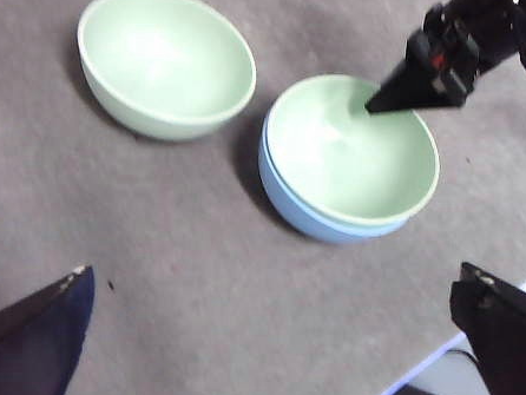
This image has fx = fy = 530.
**Forward gap along the gripper's pointing direction between gripper tips and the blue bowl at (303, 216)?**
238 mm

**By how much, and which way, is the blue bowl at (303, 216) off to the side of the gripper?**
right by 20 mm

